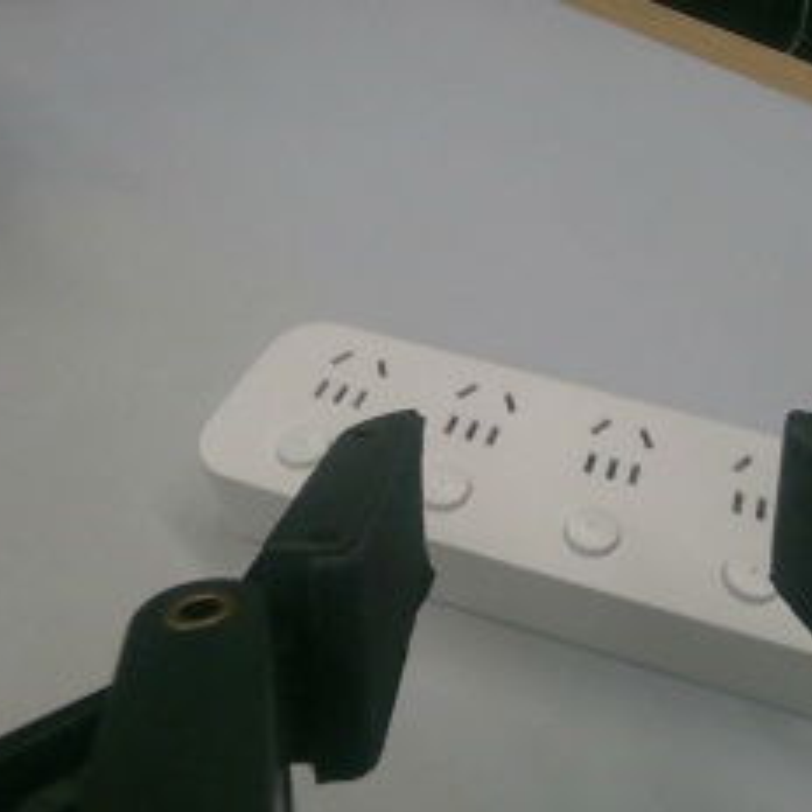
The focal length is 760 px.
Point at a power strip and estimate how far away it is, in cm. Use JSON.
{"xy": [596, 495], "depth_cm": 20.7}
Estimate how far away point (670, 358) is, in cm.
29.1
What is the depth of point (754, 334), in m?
0.30
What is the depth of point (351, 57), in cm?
46.0
